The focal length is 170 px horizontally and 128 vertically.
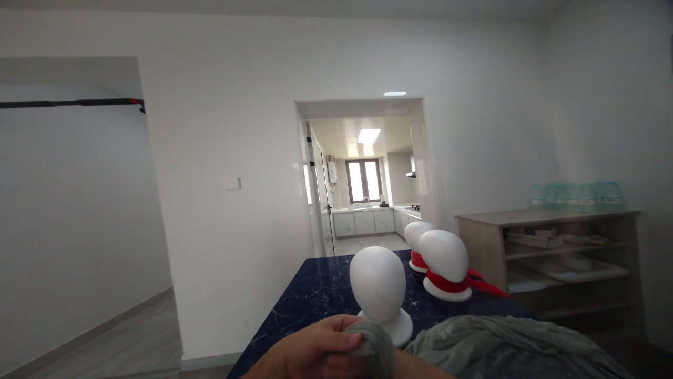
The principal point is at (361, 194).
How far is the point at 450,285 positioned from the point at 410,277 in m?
0.18

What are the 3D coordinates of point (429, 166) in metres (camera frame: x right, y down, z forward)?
(0.467, -0.258, 1.138)

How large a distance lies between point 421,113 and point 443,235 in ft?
3.61

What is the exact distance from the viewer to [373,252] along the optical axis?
50.7cm

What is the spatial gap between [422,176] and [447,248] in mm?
864

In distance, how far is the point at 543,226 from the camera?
3.380 feet

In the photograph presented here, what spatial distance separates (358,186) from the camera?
471.0 centimetres

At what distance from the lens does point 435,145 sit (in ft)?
3.66

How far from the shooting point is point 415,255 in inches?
33.28

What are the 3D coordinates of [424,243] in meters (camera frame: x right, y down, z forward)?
(0.243, 0.250, 0.640)

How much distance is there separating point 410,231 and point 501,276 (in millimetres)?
643

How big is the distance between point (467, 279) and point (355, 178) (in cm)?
426.9

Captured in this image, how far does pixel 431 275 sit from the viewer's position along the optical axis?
0.65 meters

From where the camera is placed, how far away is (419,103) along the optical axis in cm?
114.5

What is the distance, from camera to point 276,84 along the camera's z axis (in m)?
1.03

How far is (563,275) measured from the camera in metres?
1.01

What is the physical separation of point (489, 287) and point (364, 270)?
53.6 centimetres

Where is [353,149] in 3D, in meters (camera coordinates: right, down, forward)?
(-0.202, -1.536, 4.284)
